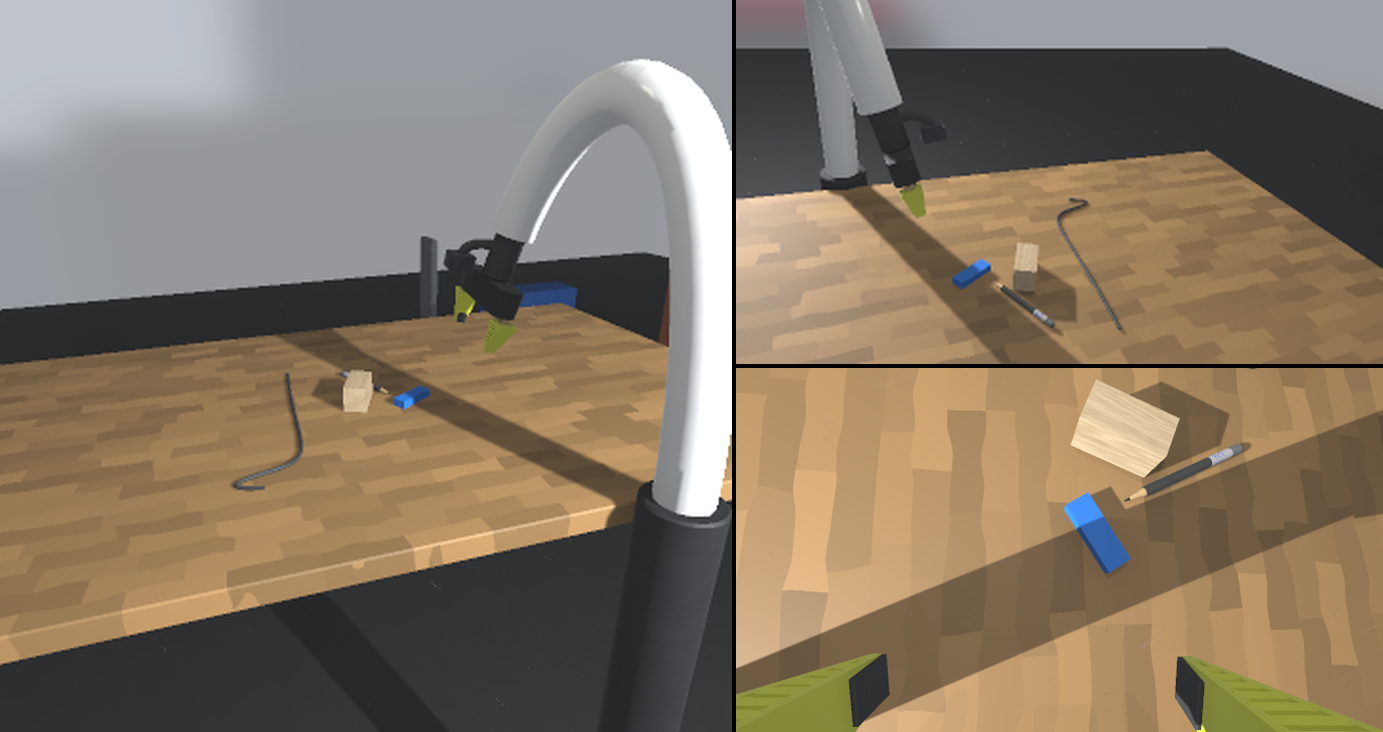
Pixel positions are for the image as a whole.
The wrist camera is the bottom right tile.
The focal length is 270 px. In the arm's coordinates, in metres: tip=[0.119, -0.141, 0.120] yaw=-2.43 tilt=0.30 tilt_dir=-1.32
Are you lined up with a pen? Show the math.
Pen: pixel (1186, 472)
Spot straight below the gripper: (1027, 628)
Error right in the image: about 0.138 m
Error up in the image: about 0.134 m
Image right, in the arm's axes = (cos(yaw), sin(yaw)) = (cos(-2.43), sin(-2.43)) = (-0.757, -0.653)
Image up, in the arm's axes = (-sin(yaw), cos(yaw)) = (0.653, -0.757)
Move = error right * image right + error up * image up = 0.138 * (-0.757, -0.653) + 0.134 * (0.653, -0.757) = (-0.017, -0.192) m
New position = tip + move = (0.119, -0.141) + (-0.017, -0.192) = (0.102, -0.333) m
Distance to move = sqrt((-0.017)^2 + (-0.192)^2) = 0.193 m
Lined up (within 0.02 m)? 0.193 >= 0.02, so no
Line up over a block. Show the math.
Block: pixel (1097, 533)
Spot straight below the gripper: (1027, 628)
Error right in the image: about 0.055 m
Error up in the image: about 0.076 m
Image right, in the arm's axes = (cos(yaw), sin(yaw)) = (cos(-2.43), sin(-2.43)) = (-0.757, -0.653)
Image up, in the arm's axes = (-sin(yaw), cos(yaw)) = (0.653, -0.757)
Move = error right * image right + error up * image up = 0.055 * (-0.757, -0.653) + 0.076 * (0.653, -0.757) = (0.008, -0.093) m
New position = tip + move = (0.119, -0.141) + (0.008, -0.093) = (0.127, -0.234) m
Distance to move = sqrt(0.008^2 + (-0.093)^2) = 0.093 m
Lined up to begin with (within 0.02 m)? 0.093 >= 0.02, so no
